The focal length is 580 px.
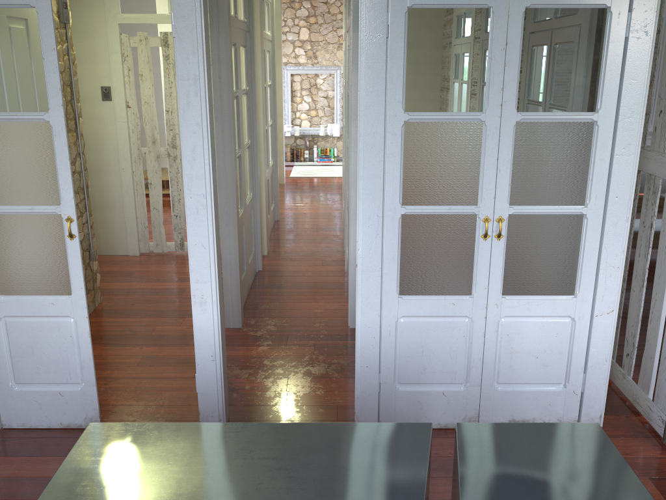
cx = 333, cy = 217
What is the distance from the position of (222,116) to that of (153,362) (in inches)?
64.4

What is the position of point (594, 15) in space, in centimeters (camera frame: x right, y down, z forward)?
(113, -87, 248)

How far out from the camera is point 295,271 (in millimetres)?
5271

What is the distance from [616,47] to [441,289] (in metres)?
1.33

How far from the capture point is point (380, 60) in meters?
2.50

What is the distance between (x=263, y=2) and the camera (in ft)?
19.1

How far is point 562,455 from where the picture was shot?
178 cm

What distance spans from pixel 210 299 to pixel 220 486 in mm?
1231

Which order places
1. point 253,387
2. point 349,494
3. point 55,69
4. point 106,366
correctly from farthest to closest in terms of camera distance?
point 106,366 > point 253,387 > point 55,69 > point 349,494

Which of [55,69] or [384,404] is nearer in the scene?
[55,69]

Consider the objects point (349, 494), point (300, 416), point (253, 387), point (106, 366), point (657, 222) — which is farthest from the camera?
point (657, 222)

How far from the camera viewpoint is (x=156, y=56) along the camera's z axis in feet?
28.4

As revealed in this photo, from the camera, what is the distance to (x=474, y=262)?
277 cm

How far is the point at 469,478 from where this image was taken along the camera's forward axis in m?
1.68

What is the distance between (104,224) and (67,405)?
9.73 feet

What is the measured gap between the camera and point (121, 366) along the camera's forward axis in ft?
11.8

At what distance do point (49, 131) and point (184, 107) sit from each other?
2.09 ft

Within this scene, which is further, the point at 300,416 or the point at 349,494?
the point at 300,416

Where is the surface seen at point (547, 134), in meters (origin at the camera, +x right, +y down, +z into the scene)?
(0.97, -0.38, 2.61)

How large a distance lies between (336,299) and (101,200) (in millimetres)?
2592

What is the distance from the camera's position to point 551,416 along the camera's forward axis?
296cm

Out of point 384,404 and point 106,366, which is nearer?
point 384,404

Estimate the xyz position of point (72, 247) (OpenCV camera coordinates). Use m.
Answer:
(-1.24, 0.14, 2.73)
